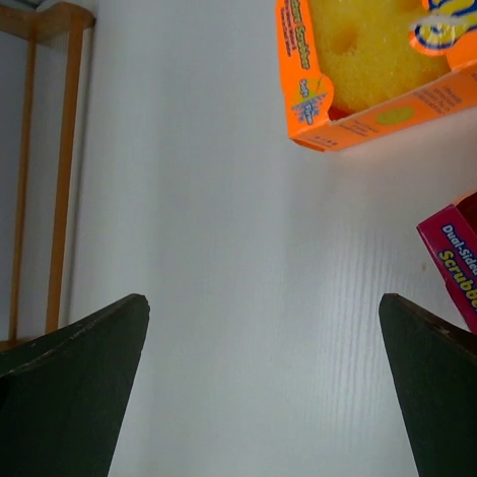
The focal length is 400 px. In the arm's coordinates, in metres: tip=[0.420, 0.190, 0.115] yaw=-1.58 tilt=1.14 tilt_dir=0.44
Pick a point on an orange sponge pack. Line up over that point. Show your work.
Orange sponge pack: pixel (371, 68)
Spot straight below the gripper: (383, 294)
Error right in the picture ≈ 0.019 m (as if seen from straight overhead; perspective puts the point's pixel left of the landing spot)
Error up in the picture ≈ 0.106 m
Picture right, in the arm's axes = (cos(yaw), sin(yaw)) = (cos(-1.58), sin(-1.58)) = (-0.009, -1.000)
Picture up, in the arm's axes = (-sin(yaw), cos(yaw)) = (1.000, -0.009)
Move = error right · picture right + error up · picture up = 0.019 · (-0.009, -1.000) + 0.106 · (1.000, -0.009) = (0.106, -0.020) m
Target = tip + move = (0.420, 0.190) + (0.106, -0.020) = (0.526, 0.170) m
Length of the move = √(0.106² + (-0.020)²) = 0.108 m
Lined up before moving (within 0.02 m)? 0.108 ≥ 0.02, so no
